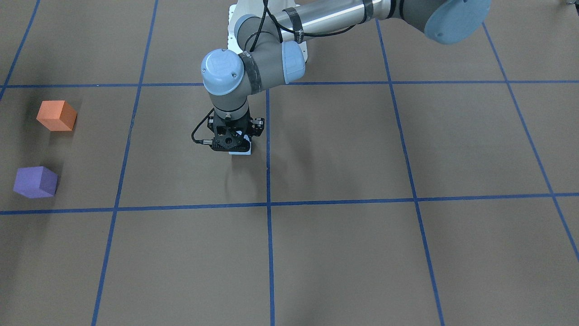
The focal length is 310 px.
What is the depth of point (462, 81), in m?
1.037
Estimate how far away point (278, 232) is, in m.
0.805
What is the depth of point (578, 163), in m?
0.927
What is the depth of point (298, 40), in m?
0.703
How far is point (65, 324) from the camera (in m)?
0.700
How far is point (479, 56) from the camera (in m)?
1.086
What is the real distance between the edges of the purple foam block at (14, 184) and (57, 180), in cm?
8.7
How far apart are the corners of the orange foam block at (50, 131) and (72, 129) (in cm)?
5.2
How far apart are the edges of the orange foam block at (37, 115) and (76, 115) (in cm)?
8.7
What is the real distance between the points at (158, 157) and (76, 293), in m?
0.374
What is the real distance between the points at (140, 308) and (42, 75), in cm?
77.9
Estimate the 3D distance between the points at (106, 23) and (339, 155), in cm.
91.2
